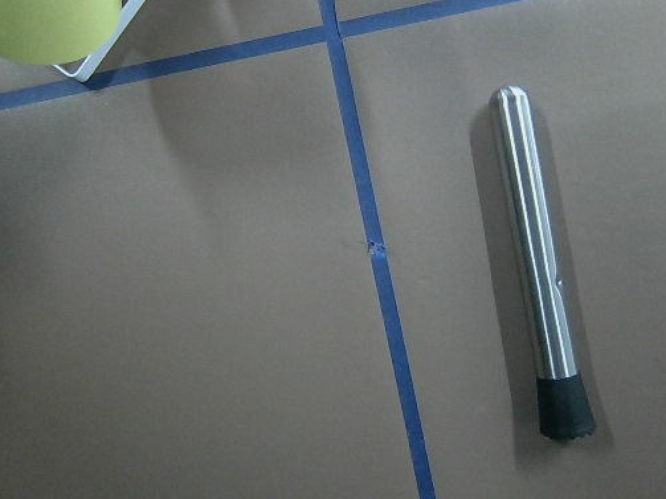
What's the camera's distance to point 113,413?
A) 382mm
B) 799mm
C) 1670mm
A
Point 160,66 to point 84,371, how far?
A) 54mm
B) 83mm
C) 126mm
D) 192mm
D
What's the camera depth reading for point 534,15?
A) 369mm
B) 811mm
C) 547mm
A
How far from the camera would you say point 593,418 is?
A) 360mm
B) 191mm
A
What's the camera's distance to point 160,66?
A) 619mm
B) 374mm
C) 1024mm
B
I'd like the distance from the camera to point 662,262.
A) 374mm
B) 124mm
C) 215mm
A
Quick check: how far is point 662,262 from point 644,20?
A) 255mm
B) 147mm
B
